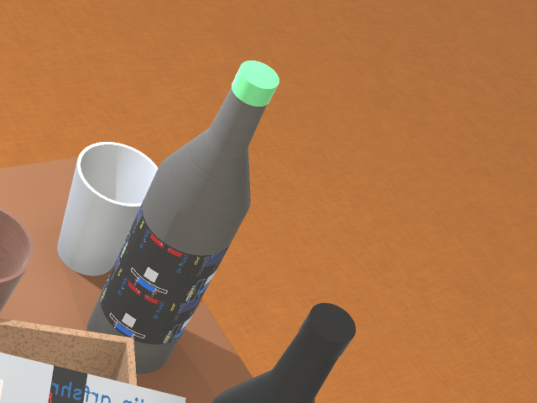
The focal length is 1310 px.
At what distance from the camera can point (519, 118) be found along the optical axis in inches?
112.11

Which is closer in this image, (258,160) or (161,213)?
(161,213)

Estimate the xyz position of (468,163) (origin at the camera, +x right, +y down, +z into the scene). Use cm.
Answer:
(40.5, -7.7, 265.3)

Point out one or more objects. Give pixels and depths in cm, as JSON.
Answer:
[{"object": "cup", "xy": [100, 216], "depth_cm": 109.0}]

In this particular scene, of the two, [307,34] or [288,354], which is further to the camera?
[307,34]

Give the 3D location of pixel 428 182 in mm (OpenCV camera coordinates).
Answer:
(311, -37, 2553)

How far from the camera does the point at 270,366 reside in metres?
2.049

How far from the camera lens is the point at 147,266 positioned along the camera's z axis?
3.330 ft

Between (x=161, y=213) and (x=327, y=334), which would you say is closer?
(x=327, y=334)

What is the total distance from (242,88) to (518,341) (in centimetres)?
150.7

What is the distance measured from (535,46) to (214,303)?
134.3 centimetres

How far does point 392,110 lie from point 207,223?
1744mm

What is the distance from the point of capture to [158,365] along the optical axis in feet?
3.602

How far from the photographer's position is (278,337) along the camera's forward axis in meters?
2.101

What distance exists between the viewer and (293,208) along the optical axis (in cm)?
234.1

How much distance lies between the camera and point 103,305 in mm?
1071

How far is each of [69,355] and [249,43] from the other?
1704 mm

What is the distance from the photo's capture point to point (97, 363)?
3.361 feet
